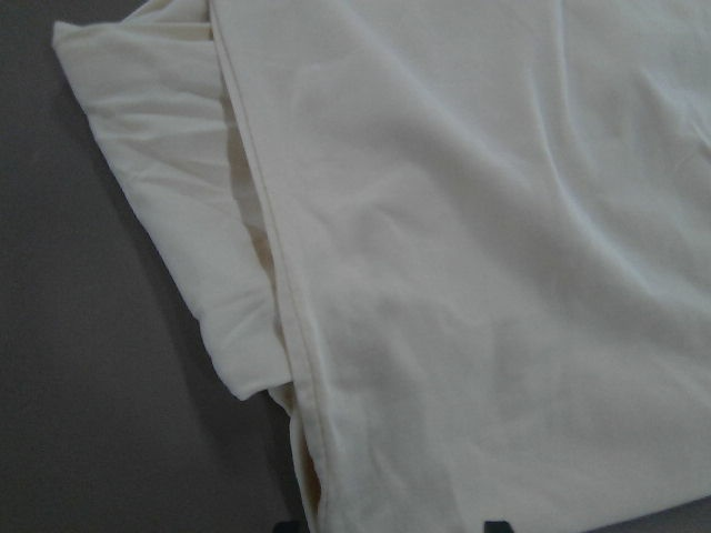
Estimate the true distance between pixel (87, 263) and pixel (653, 518). Give it in centimeters. Answer: 21.1 cm.
Pixel (653, 518) is how far from the camera? Give it in centimeters. Answer: 17.7 cm.
Tell me how far into the scene pixel (704, 485) sits, measured from the camera. Give it in centimeters. Answer: 18.0 cm.
Would you say pixel (184, 408) lies more than 30 cm from where the camera is? Answer yes or no. Answer: No.
Checking: how far is pixel (704, 485) from pixel (343, 173)? Give it in centimeters. Answer: 16.8 cm.
What's the camera's distance to pixel (672, 414)? Give it in centimeters. Answer: 18.4 cm.
the depth at pixel (87, 263)? Give it in centimeters. Answer: 17.0 cm.
how far pixel (413, 474) from pixel (184, 408)
Give it in centimeters. Answer: 7.6 cm.
